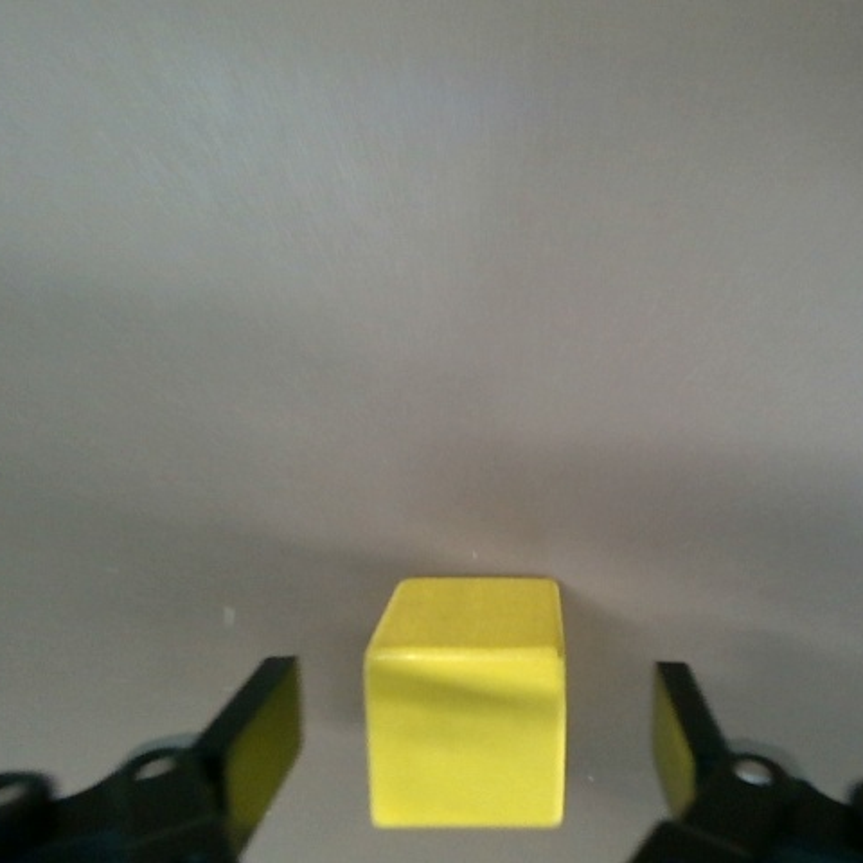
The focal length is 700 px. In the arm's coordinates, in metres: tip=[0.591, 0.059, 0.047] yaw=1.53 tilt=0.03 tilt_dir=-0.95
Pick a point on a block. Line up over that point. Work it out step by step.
Block: pixel (464, 669)
Where the gripper would land: (483, 679)
Gap right in the image ~ -0.004 m
Gap up in the image ~ 0.002 m
Image right, in the arm's axes = (cos(yaw), sin(yaw)) = (cos(1.53), sin(1.53)) = (0.041, 0.999)
Image up, in the arm's axes = (-sin(yaw), cos(yaw)) = (-0.999, 0.041)
Move = gap right * image right + gap up * image up = -0.004 * (0.041, 0.999) + 0.002 * (-0.999, 0.041) = (-0.002, -0.004) m
Goal = tip + move = (0.591, 0.059) + (-0.002, -0.004) = (0.589, 0.055) m
Distance to move = sqrt((-0.002)**2 + (-0.004)**2) = 0.004 m
Lined up before moving (within 0.02 m)? 0.004 < 0.02, so yes
